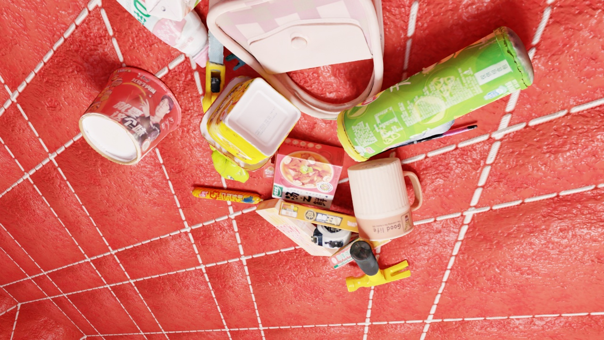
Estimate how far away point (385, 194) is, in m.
0.608
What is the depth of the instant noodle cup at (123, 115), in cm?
71.4
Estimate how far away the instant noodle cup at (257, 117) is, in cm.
59.5
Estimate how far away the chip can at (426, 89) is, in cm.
50.8
